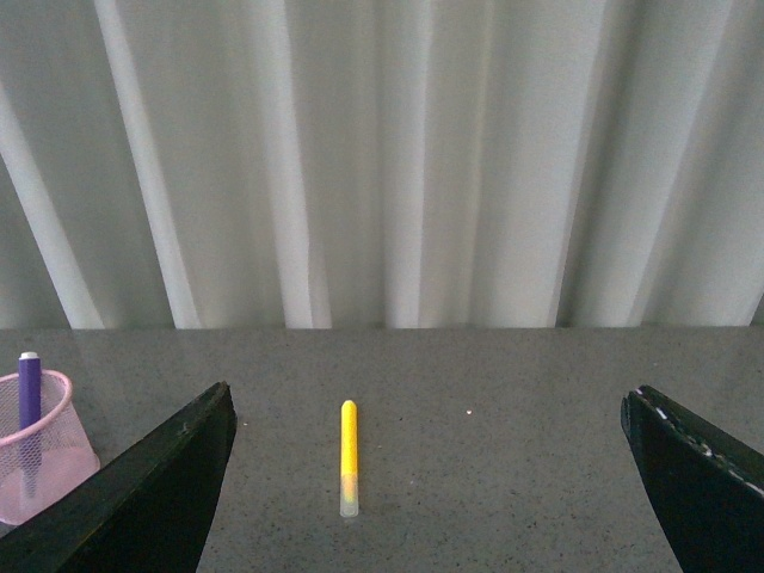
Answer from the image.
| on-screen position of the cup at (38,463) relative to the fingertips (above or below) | Below. |
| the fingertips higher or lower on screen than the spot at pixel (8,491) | Higher. |
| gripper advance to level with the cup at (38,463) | 0.173 m. |
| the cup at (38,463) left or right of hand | Left. |
